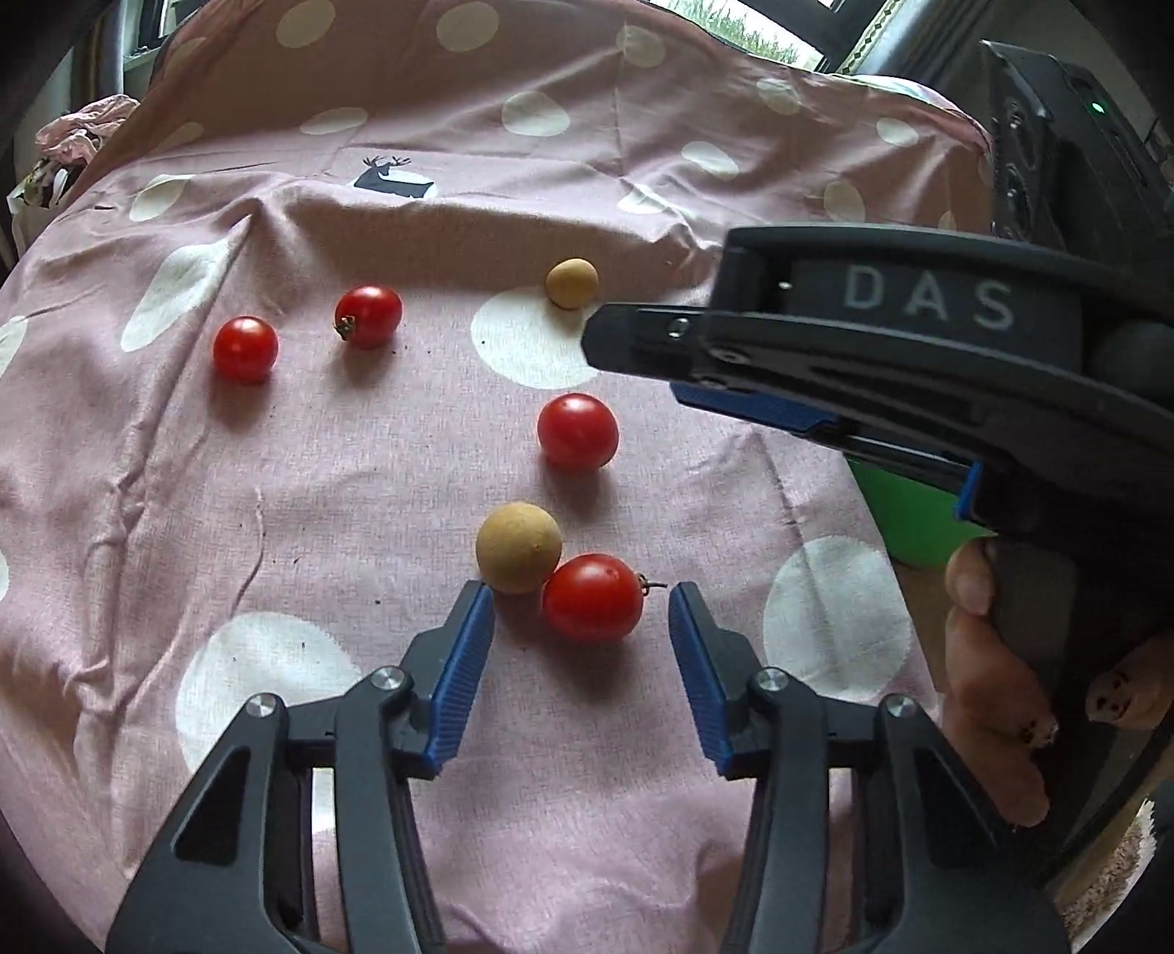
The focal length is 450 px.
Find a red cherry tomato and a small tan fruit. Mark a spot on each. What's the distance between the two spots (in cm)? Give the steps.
Red cherry tomato: pixel (577, 425), depth ≈ 15.4 cm
Small tan fruit: pixel (519, 538), depth ≈ 12.7 cm
Gap in the image plane ≈ 3.9 cm
Depth gap = 15.4 − 12.7 = 2.7 cm
Distance = √(gap in the image plane² + depth gap²) = √(3.9² + 2.7²) = 4.7 cm
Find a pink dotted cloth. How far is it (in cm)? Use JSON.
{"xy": [601, 130], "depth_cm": 33.7}
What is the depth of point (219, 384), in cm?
12.9
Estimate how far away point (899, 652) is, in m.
0.14
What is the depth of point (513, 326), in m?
0.20
